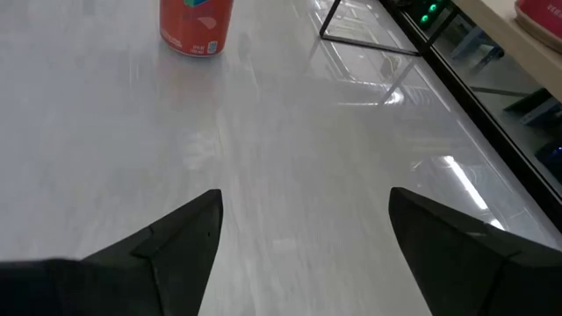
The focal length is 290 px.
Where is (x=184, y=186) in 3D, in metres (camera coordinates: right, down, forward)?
(-0.071, 0.021, 0.206)

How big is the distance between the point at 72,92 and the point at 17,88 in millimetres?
33

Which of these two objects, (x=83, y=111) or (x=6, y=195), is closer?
(x=6, y=195)

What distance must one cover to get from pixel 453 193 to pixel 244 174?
22.3 centimetres

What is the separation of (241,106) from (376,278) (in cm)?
18.6

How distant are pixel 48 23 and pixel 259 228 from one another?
264mm

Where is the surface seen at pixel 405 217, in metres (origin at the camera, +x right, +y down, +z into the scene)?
(0.041, 0.020, 0.095)

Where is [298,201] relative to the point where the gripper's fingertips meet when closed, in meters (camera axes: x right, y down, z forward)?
(0.001, 0.017, 0.121)

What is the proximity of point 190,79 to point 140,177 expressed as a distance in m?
0.114

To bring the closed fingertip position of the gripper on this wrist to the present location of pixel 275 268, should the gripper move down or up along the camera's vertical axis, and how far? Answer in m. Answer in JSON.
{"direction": "down", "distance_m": 0.056}

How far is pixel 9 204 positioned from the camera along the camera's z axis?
0.536 feet

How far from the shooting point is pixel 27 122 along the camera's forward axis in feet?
0.640

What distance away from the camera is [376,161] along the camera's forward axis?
0.288 m

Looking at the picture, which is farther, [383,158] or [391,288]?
[383,158]

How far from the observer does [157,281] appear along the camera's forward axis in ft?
0.202

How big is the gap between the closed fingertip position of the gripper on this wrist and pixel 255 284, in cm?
10.0

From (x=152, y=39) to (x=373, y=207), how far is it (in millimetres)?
270

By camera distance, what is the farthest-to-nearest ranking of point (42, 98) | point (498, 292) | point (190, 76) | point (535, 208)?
point (535, 208) > point (190, 76) > point (42, 98) > point (498, 292)

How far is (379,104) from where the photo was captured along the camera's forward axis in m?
0.351

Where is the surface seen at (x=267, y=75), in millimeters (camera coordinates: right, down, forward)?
(-18, -91, 315)

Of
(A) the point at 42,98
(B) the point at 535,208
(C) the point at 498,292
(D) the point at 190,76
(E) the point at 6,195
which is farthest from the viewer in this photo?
(B) the point at 535,208

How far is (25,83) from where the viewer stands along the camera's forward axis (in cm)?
21.2

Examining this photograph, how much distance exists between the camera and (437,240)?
0.079 metres

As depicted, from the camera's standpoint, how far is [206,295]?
170 mm

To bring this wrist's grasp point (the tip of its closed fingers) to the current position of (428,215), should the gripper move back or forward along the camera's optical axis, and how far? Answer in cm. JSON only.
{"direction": "back", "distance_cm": 2.7}

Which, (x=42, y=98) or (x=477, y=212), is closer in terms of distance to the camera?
(x=42, y=98)

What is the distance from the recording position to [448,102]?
0.416 meters
